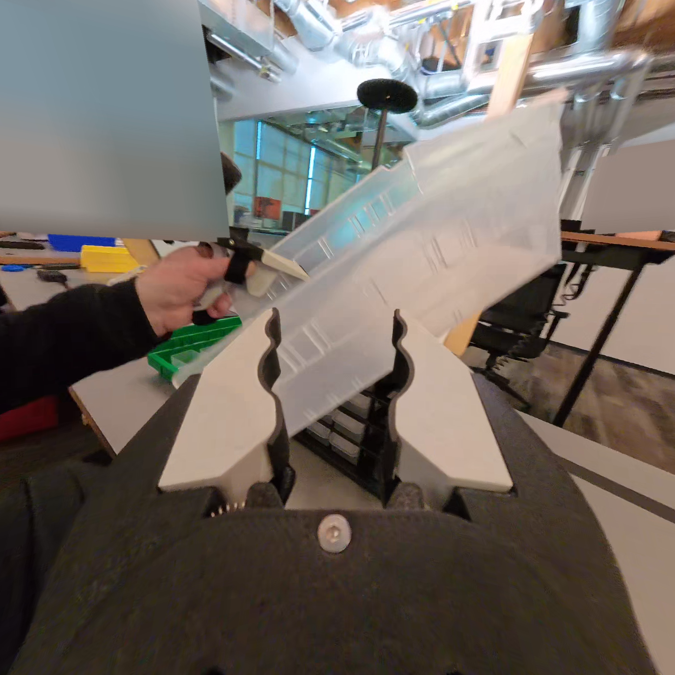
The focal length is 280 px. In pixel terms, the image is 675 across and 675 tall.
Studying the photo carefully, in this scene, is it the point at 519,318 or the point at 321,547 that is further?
the point at 519,318

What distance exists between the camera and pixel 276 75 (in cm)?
365.5

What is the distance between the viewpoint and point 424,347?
0.103m

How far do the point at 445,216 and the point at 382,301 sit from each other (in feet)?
0.201

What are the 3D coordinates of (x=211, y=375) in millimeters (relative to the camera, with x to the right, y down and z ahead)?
(-40, 12, 90)

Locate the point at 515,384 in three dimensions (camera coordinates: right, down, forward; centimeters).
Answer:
(163.1, 43.1, 260.0)

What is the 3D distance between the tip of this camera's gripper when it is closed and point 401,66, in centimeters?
374.1

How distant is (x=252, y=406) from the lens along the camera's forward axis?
7.9cm

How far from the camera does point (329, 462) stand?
0.482 meters

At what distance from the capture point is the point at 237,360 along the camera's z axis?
9.6 centimetres

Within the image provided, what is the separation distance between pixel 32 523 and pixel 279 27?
4.772 m

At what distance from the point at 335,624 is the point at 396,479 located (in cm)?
40.5

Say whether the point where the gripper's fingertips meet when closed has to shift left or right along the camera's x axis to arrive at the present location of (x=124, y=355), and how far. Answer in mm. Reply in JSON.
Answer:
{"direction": "left", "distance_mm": 238}

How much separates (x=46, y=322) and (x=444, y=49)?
172.69 inches

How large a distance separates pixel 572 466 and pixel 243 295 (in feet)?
2.331

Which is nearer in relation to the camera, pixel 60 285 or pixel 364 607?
pixel 364 607

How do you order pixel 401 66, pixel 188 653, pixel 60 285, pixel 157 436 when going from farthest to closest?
pixel 401 66 > pixel 60 285 > pixel 157 436 > pixel 188 653

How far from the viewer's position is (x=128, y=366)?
67.9cm

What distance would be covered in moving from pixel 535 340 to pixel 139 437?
238.4cm

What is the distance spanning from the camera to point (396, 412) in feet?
0.258

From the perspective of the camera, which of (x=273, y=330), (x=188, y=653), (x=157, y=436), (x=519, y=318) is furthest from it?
(x=519, y=318)

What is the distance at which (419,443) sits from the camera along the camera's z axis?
0.228 feet

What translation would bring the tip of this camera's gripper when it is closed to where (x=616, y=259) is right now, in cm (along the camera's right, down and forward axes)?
(136.9, -36.7, 123.8)

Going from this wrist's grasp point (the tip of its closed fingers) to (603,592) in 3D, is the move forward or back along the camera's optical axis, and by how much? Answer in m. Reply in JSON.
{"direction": "back", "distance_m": 0.106}

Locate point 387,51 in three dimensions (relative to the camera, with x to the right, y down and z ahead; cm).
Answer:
(47.5, -269.7, 266.8)

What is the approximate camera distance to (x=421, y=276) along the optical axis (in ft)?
0.594

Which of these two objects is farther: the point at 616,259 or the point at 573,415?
the point at 573,415
